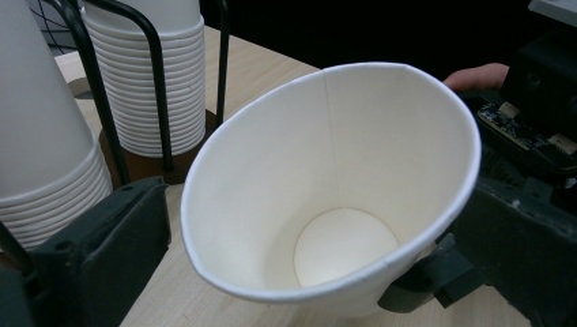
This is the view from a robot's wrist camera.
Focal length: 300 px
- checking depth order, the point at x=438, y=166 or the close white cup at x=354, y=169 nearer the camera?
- the point at x=438, y=166
